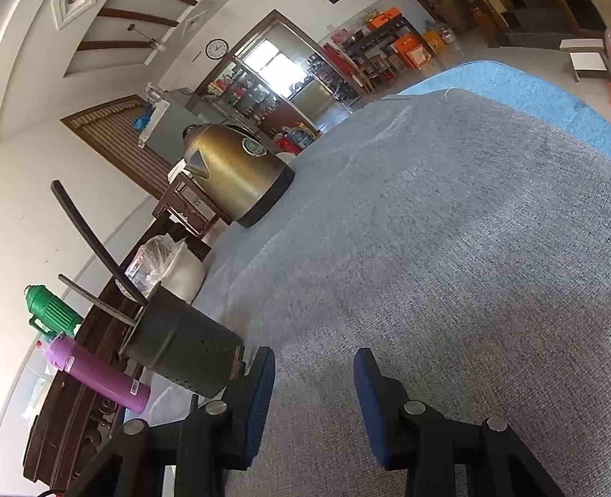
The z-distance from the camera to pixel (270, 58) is 3.668 meters.
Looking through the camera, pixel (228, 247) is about 0.579 meters away.
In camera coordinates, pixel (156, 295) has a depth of 0.210 meters.
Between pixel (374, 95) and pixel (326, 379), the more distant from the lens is pixel (374, 95).
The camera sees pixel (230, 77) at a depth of 3.758 meters.
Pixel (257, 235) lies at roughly 0.463 meters from the camera.
